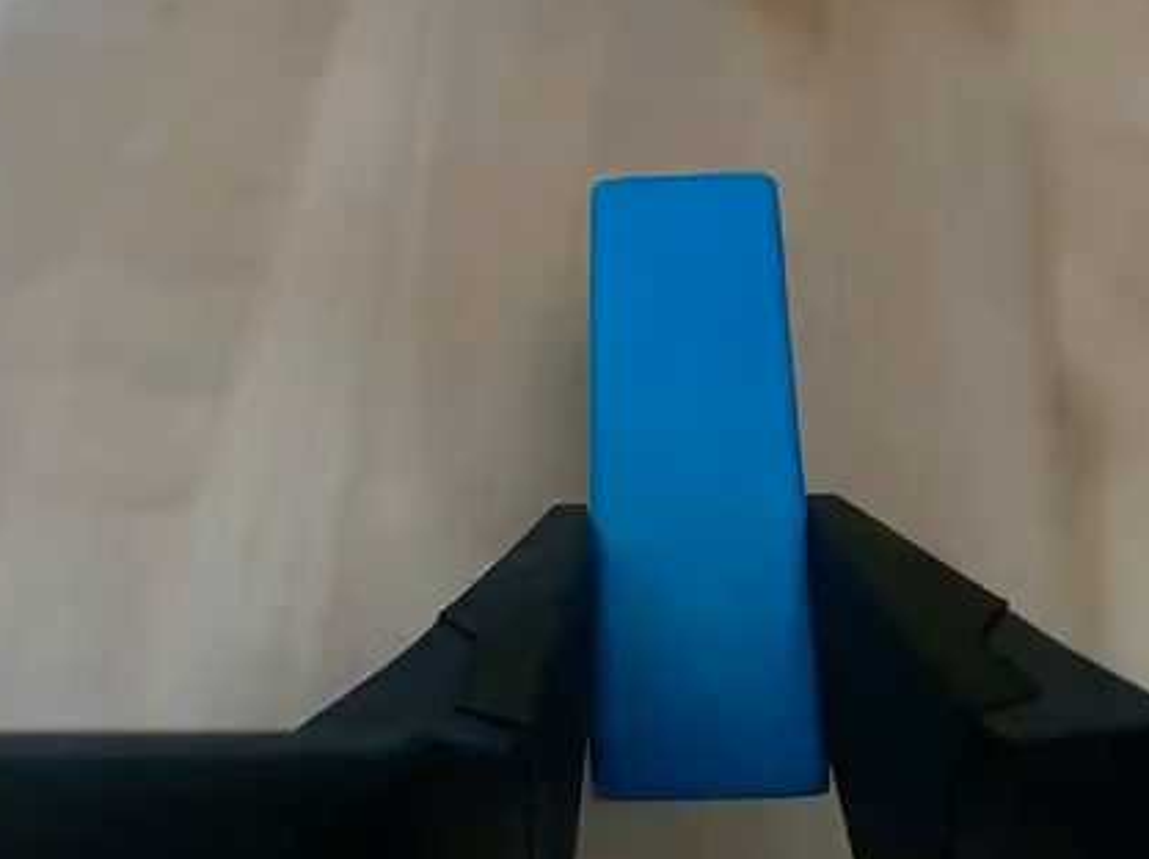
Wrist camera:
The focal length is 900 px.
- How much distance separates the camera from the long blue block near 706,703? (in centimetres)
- 9.1 centimetres from the camera.
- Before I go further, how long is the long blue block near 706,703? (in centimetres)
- Probably 7.2 centimetres.
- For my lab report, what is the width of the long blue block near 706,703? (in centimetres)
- Somewhere near 2.3 centimetres.
